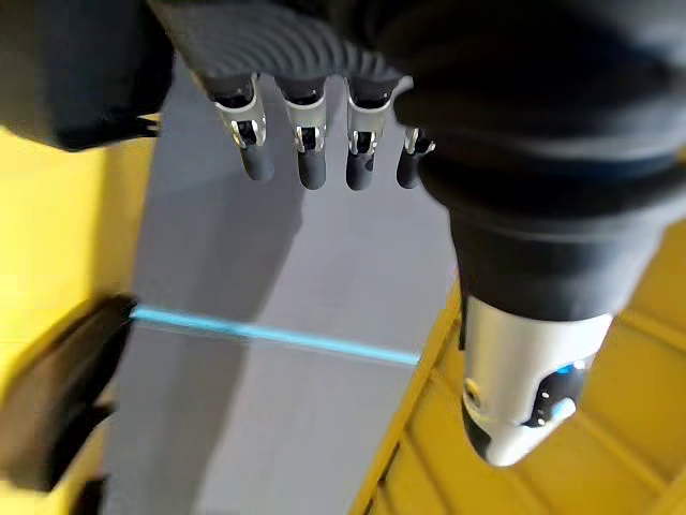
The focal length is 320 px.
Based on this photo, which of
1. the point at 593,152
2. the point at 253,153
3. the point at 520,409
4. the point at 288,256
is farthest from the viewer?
the point at 288,256

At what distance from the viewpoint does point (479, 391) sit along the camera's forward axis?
70 millimetres

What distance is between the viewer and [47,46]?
0.173 m

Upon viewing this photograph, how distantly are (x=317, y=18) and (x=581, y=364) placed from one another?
8.6 centimetres

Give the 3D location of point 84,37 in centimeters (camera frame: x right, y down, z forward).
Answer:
(-16.7, -14.3, 20.0)

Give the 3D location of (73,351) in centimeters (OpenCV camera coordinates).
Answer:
(-26.9, 8.2, 31.2)

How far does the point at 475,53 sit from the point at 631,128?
2.3cm

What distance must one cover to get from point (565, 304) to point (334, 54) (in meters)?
0.074

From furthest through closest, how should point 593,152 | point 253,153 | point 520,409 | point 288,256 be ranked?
1. point 288,256
2. point 253,153
3. point 520,409
4. point 593,152

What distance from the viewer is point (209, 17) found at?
7.1 cm

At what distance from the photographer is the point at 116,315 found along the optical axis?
16.22 inches

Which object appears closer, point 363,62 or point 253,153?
point 363,62

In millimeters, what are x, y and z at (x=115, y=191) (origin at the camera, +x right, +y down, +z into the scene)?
(-251, -79, 344)

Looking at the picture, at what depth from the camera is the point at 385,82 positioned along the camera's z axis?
10.7 centimetres

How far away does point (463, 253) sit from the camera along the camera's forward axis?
0.215 ft

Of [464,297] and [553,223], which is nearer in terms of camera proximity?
[553,223]

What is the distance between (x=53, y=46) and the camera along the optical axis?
6.96 inches

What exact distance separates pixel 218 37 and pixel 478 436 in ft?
0.369

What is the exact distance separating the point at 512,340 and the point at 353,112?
0.116 m

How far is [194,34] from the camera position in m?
0.077

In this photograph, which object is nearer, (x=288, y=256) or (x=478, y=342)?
(x=478, y=342)

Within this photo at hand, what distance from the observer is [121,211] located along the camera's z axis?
379 millimetres

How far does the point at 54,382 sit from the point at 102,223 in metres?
0.155
